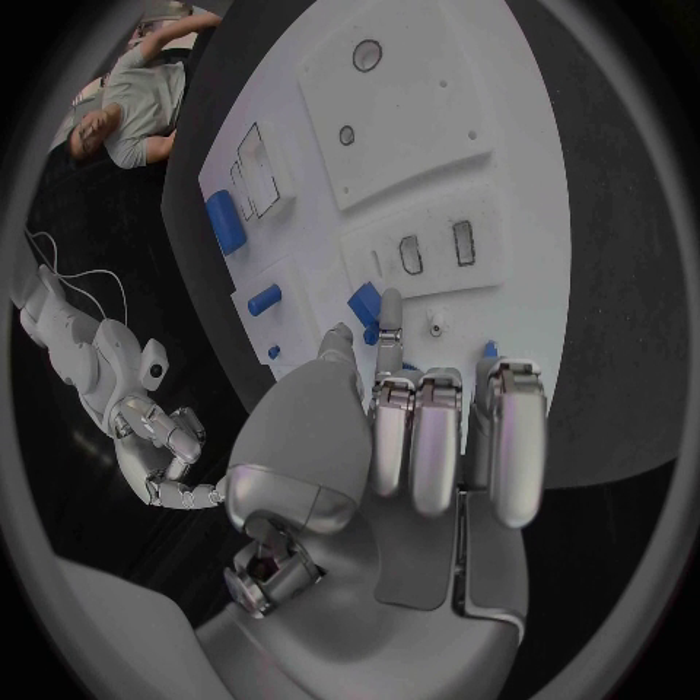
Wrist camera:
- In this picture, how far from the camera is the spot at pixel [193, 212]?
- Approximately 0.253 m.
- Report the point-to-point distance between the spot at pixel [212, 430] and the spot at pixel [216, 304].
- Approximately 0.841 m.
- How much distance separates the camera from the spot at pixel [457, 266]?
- Approximately 0.119 m.
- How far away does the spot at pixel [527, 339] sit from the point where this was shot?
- Approximately 0.118 m.
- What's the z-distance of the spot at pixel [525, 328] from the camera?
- Approximately 0.116 m.
